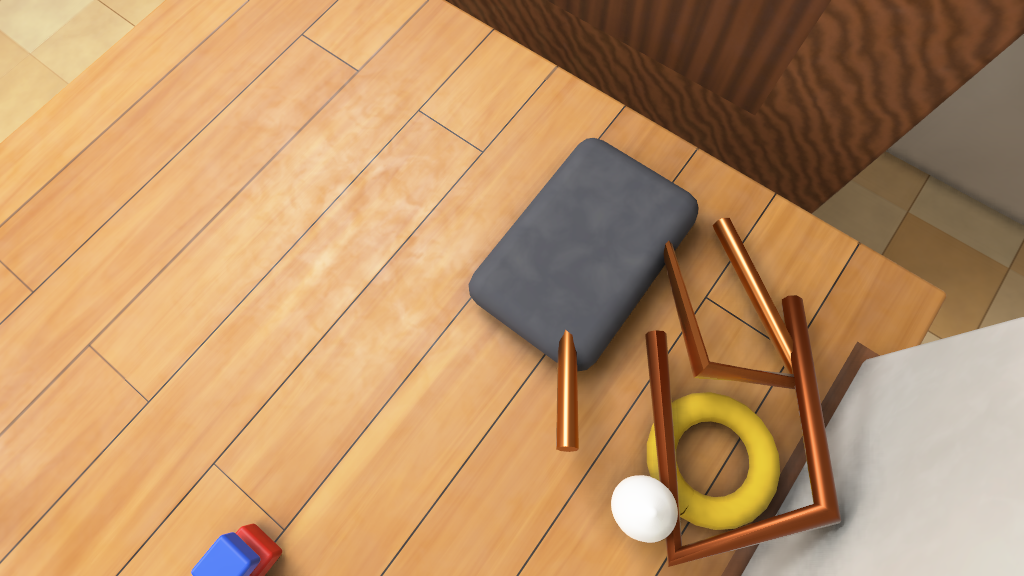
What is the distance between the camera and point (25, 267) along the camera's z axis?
2.511ft

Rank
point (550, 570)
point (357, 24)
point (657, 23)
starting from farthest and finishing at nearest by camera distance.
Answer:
point (657, 23), point (357, 24), point (550, 570)

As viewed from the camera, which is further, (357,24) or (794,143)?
(794,143)

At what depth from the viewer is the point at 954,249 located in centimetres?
148.3

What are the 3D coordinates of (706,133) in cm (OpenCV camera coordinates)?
(43.9, -34.9, 116.7)

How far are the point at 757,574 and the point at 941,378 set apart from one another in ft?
0.92

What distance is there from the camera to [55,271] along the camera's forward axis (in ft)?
2.50

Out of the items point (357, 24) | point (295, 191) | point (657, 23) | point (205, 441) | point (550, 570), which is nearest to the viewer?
point (550, 570)

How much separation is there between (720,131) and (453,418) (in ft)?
2.86

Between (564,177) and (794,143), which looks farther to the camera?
(794,143)

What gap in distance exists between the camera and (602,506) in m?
0.64

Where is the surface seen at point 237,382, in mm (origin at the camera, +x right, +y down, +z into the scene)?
(-372, 128, 701)

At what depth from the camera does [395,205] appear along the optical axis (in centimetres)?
77.1

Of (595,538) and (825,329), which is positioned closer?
(595,538)

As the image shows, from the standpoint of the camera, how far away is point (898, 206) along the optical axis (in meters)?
1.53

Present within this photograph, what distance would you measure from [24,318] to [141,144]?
304 mm

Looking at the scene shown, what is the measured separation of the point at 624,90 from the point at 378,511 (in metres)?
1.04

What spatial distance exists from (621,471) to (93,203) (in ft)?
2.85

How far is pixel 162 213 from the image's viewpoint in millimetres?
783

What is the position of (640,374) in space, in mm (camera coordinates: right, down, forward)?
(170, 114, 682)

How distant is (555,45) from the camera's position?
125.1 cm

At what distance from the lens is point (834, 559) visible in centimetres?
47.1

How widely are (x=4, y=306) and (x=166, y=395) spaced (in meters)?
0.30
